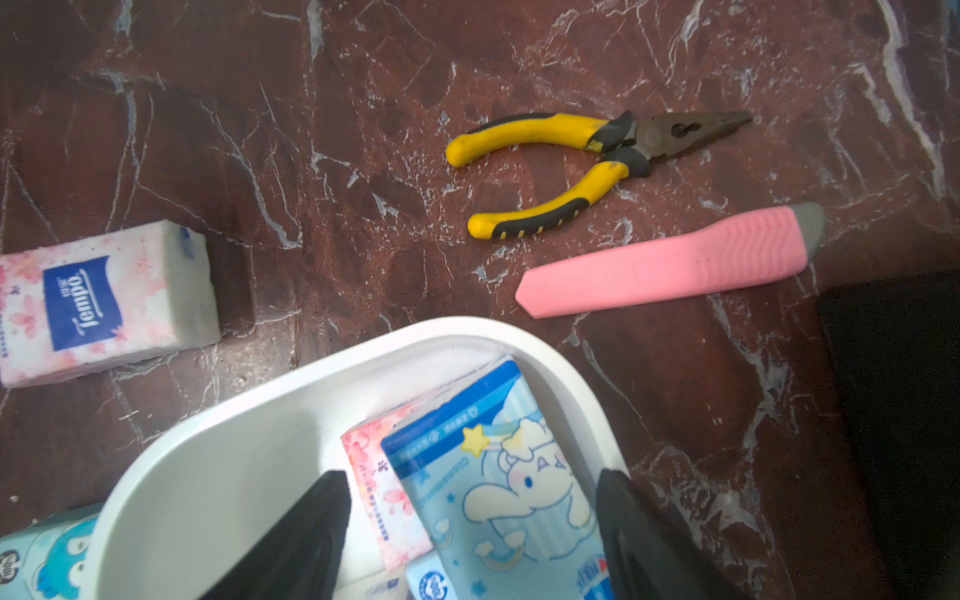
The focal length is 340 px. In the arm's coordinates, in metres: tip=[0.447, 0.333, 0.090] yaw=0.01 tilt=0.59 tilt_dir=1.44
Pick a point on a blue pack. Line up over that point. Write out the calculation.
Blue pack: pixel (499, 482)
Going straight down, the gripper lands at: (470, 469)
Error right in the image ~ 0.009 m
Error up in the image ~ -0.004 m
Image right, in the arm's axes = (cos(yaw), sin(yaw)) = (cos(0.01), sin(0.01)) = (1.000, 0.010)
Image up, in the arm's axes = (-sin(yaw), cos(yaw)) = (-0.010, 1.000)
Move = error right * image right + error up * image up = 0.009 * (1.000, 0.010) + (-0.004) * (-0.010, 1.000) = (0.009, -0.004) m
Goal = tip + move = (0.447, 0.333) + (0.009, -0.004) = (0.456, 0.329) m
Distance to move = sqrt(0.009**2 + (-0.004)**2) = 0.010 m
Lined up already (within 0.02 m)? 0.010 < 0.02, so yes
